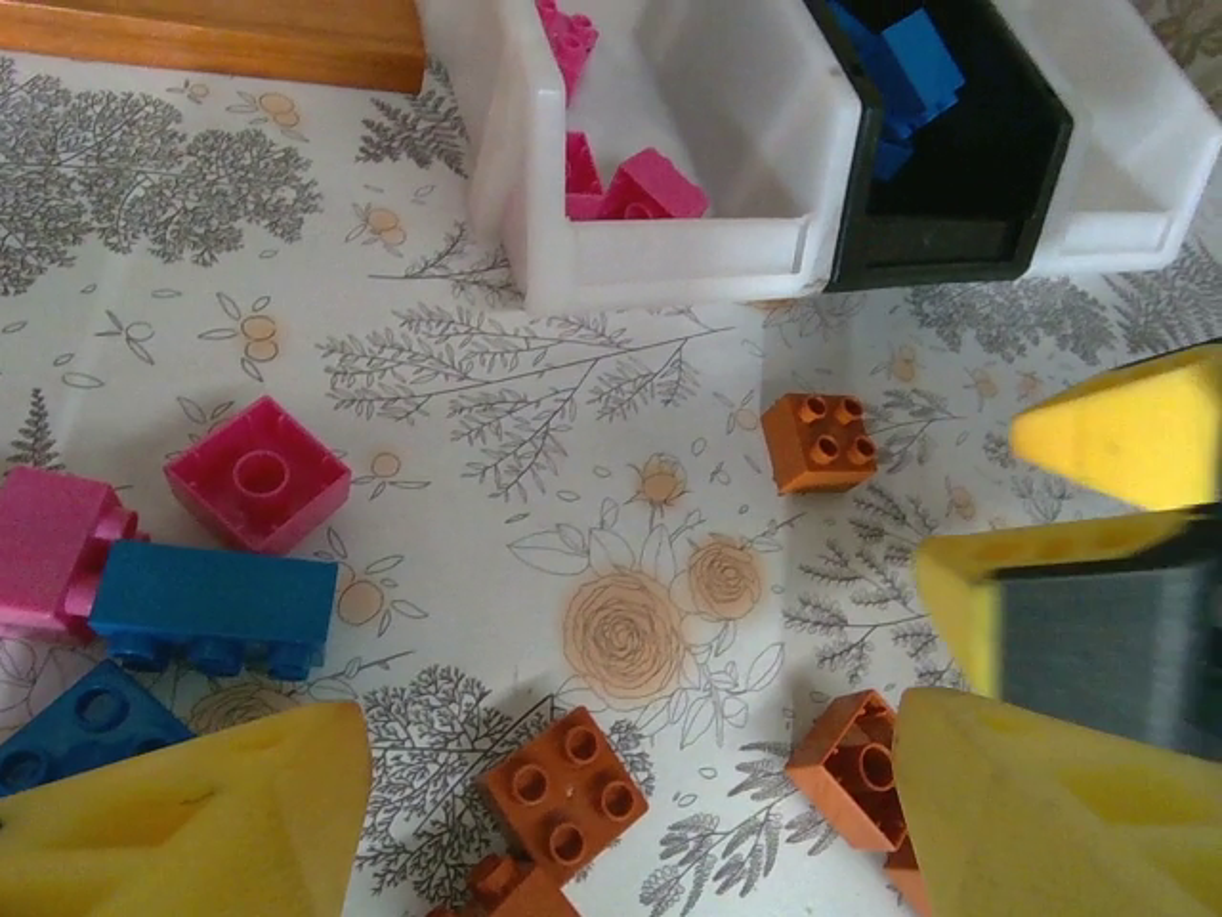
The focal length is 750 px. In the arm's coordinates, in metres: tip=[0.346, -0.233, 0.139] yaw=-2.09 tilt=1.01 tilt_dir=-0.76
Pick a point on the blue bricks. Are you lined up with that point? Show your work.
Blue bricks: pixel (898, 67)
Spot straight below the gripper: (467, 805)
Offset right in the image ≈ 0.148 m
Offset up in the image ≈ 0.290 m
Image right, in the arm's axes = (cos(yaw), sin(yaw)) = (cos(-2.09), sin(-2.09)) = (-0.496, -0.868)
Image up, in the arm's axes = (-sin(yaw), cos(yaw)) = (0.868, -0.496)
Move = offset right × image right + offset up × image up = 0.148 × (-0.496, -0.868) + 0.290 × (0.868, -0.496) = (0.178, -0.272) m
New position = tip + move = (0.346, -0.233) + (0.178, -0.272) = (0.524, -0.505) m
Length of the move = √(0.178² + (-0.272)²) = 0.325 m
Lined up (within 0.02 m)? 0.325 ≥ 0.02, so no
